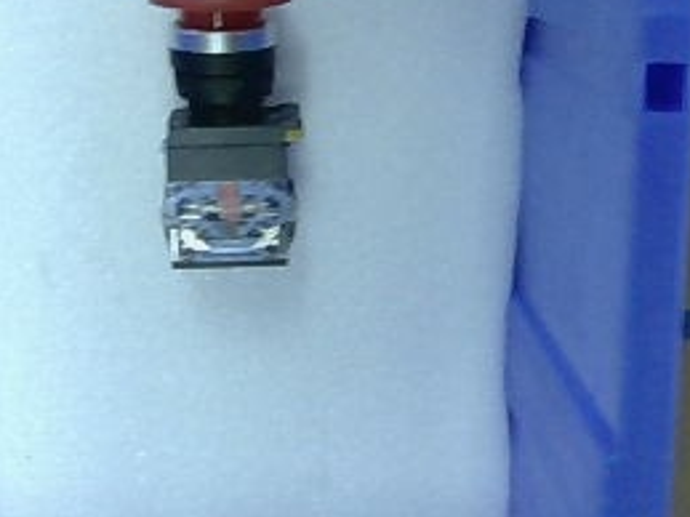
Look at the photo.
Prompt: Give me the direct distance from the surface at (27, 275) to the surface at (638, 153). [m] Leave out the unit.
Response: 0.180

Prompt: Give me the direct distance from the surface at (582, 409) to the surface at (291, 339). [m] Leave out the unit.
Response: 0.097

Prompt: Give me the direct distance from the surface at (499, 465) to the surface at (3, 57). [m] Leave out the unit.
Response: 0.189

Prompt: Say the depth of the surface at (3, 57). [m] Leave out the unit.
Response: 0.338

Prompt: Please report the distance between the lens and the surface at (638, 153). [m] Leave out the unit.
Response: 0.267

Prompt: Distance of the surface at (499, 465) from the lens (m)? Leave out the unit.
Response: 0.380

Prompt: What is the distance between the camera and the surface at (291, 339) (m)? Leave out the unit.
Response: 0.369

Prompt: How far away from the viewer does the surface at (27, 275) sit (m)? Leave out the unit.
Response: 0.355

